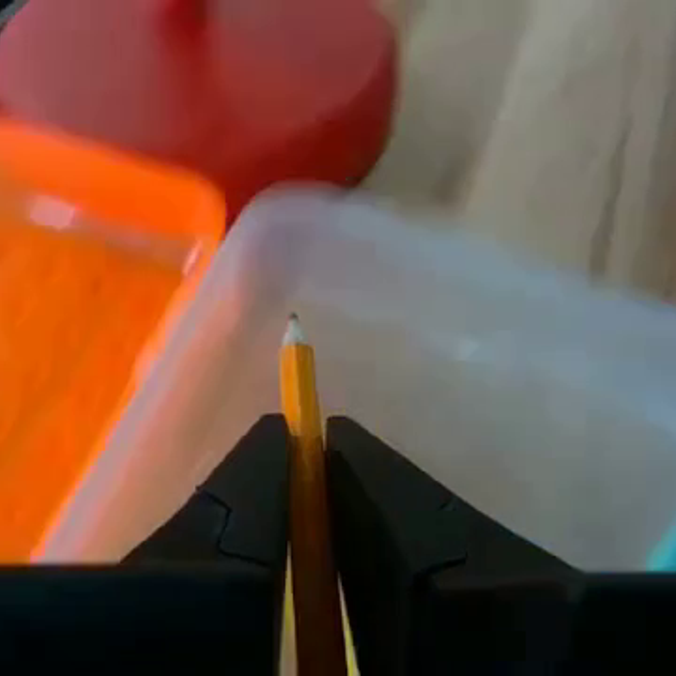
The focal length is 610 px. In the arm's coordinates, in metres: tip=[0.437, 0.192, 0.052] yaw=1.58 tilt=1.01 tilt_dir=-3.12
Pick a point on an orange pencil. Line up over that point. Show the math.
Orange pencil: at (303, 442)
Going straight down, the gripper lands at: (309, 532)
Error right in the picture ≈ -0.003 m
Error up in the picture ≈ -0.005 m (measured in the arm's xy plane; from this camera angle, the point appears above the landing spot)
Picture right, in the arm's axes = (cos(yaw), sin(yaw)) = (cos(1.58), sin(1.58)) = (-0.009, 1.000)
Picture up, in the arm's axes = (-sin(yaw), cos(yaw)) = (-1.000, -0.009)
Move = error right × picture right + error up × picture up = -0.003 × (-0.009, 1.000) + (-0.005) × (-1.000, -0.009) = (0.005, -0.003) m
Goal = tip + move = (0.437, 0.192) + (0.005, -0.003) = (0.442, 0.189) m
Distance to move = √(0.005² + (-0.003)²) = 0.006 m
Lined up before moving (within 0.02 m)? 0.006 < 0.02, so yes
